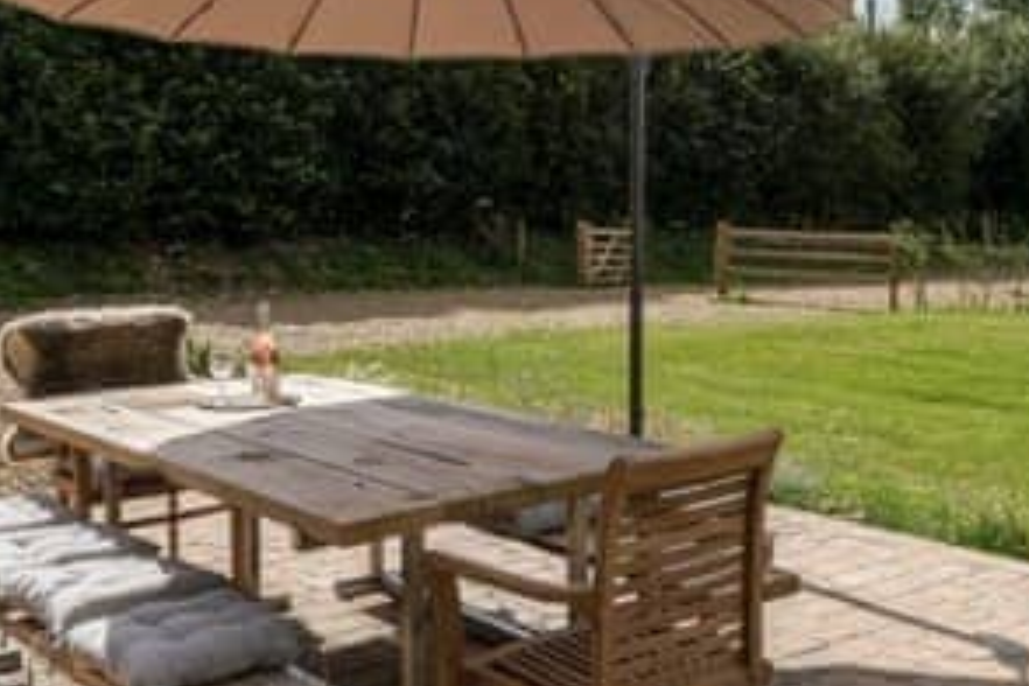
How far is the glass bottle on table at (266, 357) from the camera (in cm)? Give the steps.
Edges: (262, 298), (266, 402)
Actual size ≈ 30.8 cm
Apparent size = √((266 − 262)² + (402 − 298)²) = 104 px
Focal length ≈ 1250 px
Distance = focal length × actual size / apparent size = 1250 × 30.8 / 104 = 370.2 cm
